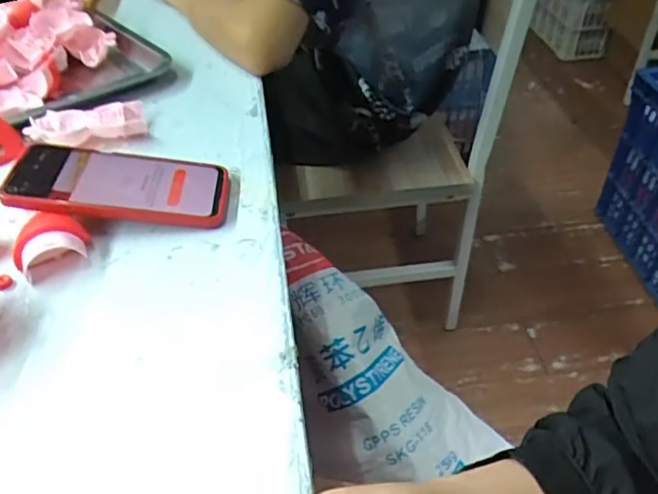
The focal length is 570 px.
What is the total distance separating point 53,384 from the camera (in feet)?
1.19

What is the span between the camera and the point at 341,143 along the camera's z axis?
99.9 cm

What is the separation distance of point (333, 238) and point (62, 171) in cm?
101.7

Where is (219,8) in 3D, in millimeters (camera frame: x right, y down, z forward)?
(-128, -280, 675)

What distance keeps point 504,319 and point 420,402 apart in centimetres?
51.7

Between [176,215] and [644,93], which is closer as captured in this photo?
[176,215]

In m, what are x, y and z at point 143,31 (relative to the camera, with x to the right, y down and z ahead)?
(-0.243, -0.282, 0.756)

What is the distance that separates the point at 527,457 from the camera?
0.30m

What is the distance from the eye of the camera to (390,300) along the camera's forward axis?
1.30 meters

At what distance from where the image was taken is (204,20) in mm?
706

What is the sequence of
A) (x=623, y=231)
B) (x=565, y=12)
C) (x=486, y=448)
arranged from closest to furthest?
(x=486, y=448) < (x=623, y=231) < (x=565, y=12)

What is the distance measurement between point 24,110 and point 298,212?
0.51 meters

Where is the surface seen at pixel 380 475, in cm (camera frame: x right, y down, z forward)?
(7.4, 32.4, 80.6)

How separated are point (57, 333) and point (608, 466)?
349 millimetres

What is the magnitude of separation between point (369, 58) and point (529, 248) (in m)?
0.75

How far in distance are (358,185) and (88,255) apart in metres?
0.56

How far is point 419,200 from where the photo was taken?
0.99m

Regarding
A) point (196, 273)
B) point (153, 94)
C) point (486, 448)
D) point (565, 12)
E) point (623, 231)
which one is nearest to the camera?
point (196, 273)

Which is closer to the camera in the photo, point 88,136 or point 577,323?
point 88,136

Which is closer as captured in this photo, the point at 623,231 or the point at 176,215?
the point at 176,215

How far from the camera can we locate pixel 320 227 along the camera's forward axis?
1.41m

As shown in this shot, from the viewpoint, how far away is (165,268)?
43.3 centimetres

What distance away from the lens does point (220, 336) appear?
394 millimetres
